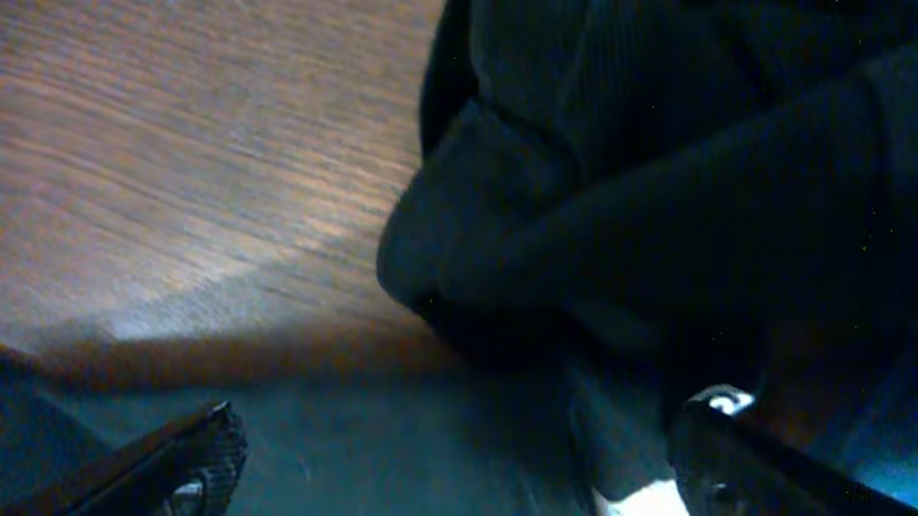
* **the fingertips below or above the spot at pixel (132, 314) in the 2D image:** below
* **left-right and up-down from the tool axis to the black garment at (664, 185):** 2.8 cm to the right, 5.4 cm up
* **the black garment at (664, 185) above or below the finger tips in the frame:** above
